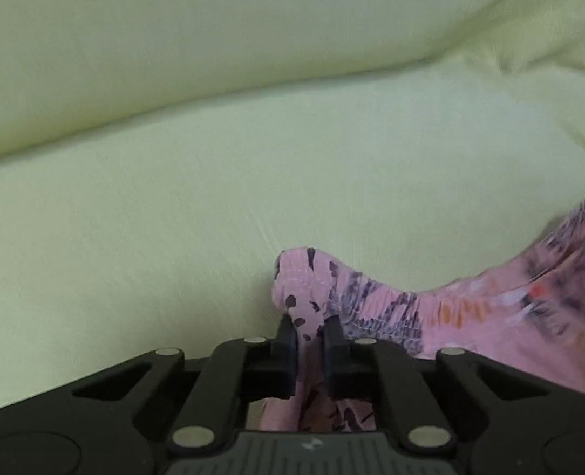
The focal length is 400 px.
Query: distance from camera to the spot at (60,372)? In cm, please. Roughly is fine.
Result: 15 centimetres
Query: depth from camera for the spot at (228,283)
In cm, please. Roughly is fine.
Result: 19 centimetres
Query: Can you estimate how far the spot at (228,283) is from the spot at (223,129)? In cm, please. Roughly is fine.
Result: 13 centimetres
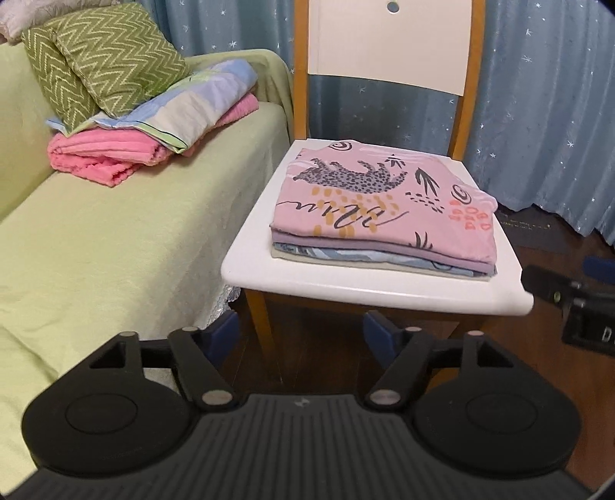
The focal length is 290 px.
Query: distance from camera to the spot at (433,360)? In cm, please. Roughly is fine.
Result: 8 centimetres
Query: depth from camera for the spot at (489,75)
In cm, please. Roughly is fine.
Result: 67 centimetres
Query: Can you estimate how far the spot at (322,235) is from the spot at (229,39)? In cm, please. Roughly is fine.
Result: 92 centimetres
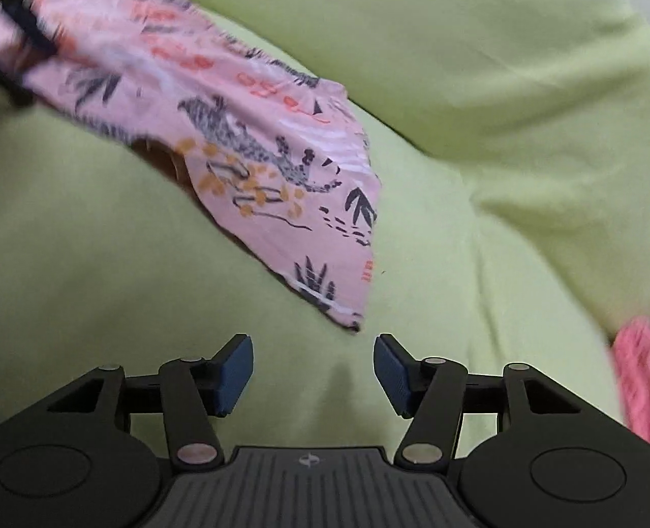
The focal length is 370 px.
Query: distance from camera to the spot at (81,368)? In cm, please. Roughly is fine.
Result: 13 centimetres
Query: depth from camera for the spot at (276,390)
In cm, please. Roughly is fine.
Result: 18 centimetres
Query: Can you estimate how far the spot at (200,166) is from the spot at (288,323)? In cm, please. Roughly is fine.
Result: 12 centimetres
